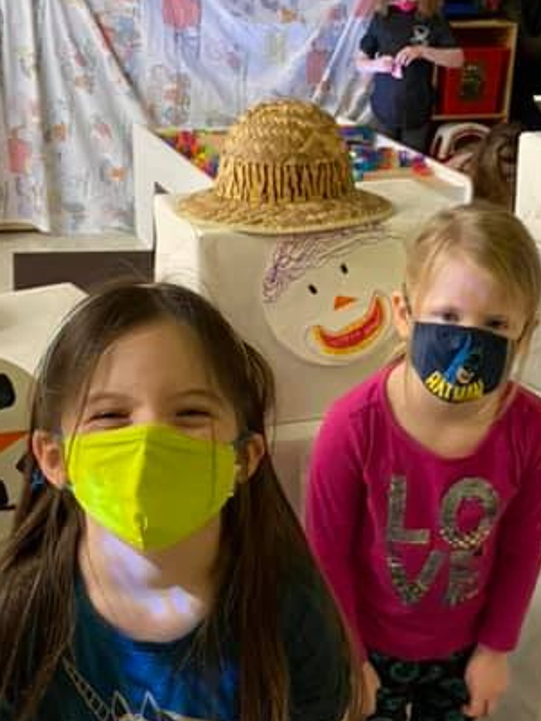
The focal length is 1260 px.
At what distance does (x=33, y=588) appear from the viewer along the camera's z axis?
37.8 inches

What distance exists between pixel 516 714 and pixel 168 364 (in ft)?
3.52

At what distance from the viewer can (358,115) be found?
5.02 m

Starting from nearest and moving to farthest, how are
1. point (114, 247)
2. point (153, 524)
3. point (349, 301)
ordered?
point (153, 524) → point (349, 301) → point (114, 247)

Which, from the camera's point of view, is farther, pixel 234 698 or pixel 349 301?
pixel 349 301

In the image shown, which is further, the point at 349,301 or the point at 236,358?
the point at 349,301

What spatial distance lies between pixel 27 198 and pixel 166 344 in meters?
4.13

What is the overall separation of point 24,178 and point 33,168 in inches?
2.3

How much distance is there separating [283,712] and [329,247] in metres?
0.72

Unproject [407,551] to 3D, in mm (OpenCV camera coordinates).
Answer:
(148, 205, 1345)

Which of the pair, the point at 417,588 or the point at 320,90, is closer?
the point at 417,588

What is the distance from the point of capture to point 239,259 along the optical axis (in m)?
1.54

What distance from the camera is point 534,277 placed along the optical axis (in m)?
1.31

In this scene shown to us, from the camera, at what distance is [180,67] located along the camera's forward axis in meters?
4.98

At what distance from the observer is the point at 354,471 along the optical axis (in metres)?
1.33

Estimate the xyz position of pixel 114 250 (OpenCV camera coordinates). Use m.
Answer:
(-0.56, -0.38, 4.60)

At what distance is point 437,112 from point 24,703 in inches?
170

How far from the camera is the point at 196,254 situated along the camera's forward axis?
153 cm

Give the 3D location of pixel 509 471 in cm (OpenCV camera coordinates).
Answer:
(26, 12, 135)

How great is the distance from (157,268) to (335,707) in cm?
83

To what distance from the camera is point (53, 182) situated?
4.90 metres

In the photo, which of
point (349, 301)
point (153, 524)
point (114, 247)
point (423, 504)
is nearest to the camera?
point (153, 524)

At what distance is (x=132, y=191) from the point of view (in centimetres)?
495
